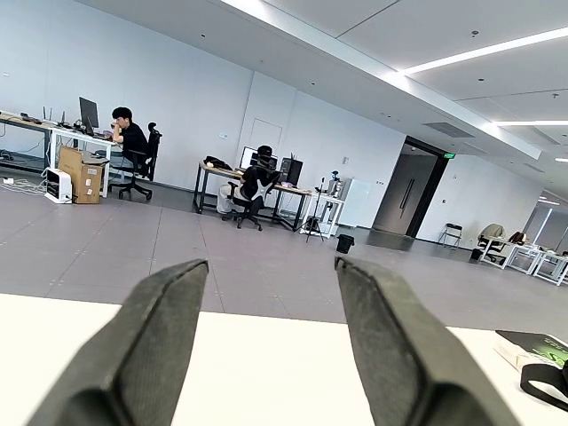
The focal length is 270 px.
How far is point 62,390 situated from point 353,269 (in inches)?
2.85

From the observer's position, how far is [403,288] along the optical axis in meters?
0.07

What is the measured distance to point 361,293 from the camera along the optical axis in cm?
7.4

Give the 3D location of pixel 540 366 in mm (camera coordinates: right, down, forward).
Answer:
(399, 198, 402)

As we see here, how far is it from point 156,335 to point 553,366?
591 millimetres

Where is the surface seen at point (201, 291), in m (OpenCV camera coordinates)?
(-0.028, 0.019, 0.095)

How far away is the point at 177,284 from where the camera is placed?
0.248ft

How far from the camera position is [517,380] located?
0.42 m

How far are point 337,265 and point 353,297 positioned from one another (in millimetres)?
16

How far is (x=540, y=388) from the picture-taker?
0.39m

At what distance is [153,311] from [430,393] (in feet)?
0.20

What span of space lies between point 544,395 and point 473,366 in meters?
0.52

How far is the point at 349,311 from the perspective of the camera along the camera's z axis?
84 mm

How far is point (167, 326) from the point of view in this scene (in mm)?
69

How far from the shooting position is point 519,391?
0.39 m

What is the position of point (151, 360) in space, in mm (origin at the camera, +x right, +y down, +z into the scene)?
(-29, 28, 62)

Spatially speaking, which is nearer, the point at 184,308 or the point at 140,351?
the point at 140,351

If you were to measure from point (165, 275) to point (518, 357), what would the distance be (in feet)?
2.06

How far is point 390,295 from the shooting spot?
0.07 m
